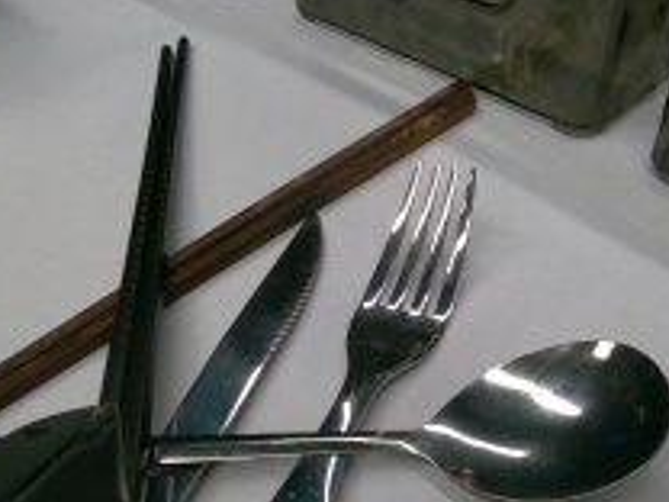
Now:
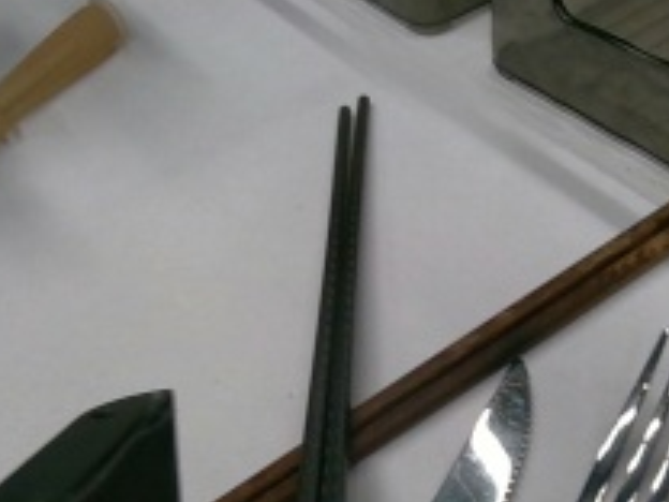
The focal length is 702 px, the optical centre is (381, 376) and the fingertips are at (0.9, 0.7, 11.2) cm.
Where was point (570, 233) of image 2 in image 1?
[359, 125]
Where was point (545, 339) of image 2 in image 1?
[336, 198]
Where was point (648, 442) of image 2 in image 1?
[416, 255]
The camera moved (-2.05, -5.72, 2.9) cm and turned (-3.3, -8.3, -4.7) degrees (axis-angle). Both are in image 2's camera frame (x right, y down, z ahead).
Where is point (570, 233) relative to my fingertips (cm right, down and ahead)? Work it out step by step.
Match in image 1: (359, 125)
Lens distortion: small
Without the rotation = (359, 125) rotated by (3.3, 8.3, 4.7) degrees = (485, 79)
Disparity in y = 79 − 233 = -154 px
Pixels from centre = 79 − 376 = -297 px
Depth = (focal length × move down − pixels from centre × move ahead) / disparity = (702 × (-5.72) − (-297) × 2.9) / (-154) = (-4015.44 − (-861.3)) / (-154) = -3154.14 / (-154) = 20.5 cm
Right of the camera = (x − centre x) × depth / focal length = (570 − 381) × 20.5 / 702 = 5.5 cm
Down from the camera = (y − centre y) × depth / focal length = (233 − 376) × 20.5 / 702 = -4.2 cm
Offset = (right, down, depth) − fingertips = (5.5, -4.2, 20.5) − (0.9, 0.7, 11.2) = (4.6, -4.9, 9.3) cm
Between the fingers? no
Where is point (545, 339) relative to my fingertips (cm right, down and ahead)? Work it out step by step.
Match in image 1: (336, 198)
Lens distortion: small
Without the rotation = (336, 198) rotated by (3.3, 8.3, 4.7) degrees = (455, 155)
Disparity in y = 155 − 339 = -184 px
Pixels from centre = 155 − 376 = -221 px
Depth = (focal length × move down − pixels from centre × move ahead) / disparity = (702 × (-5.72) − (-221) × 2.9) / (-184) = (-4015.44 − (-640.9)) / (-184) = -3374.54 / (-184) = 18.3 cm
Right of the camera = (x − centre x) × depth / focal length = (545 − 381) × 18.3 / 702 = 4.3 cm
Down from the camera = (y − centre y) × depth / focal length = (339 − 376) × 18.3 / 702 = -1.0 cm
Offset = (right, down, depth) − fingertips = (4.3, -1.0, 18.3) − (0.9, 0.7, 11.2) = (3.4, -1.7, 7.1) cm
Between the fingers? no
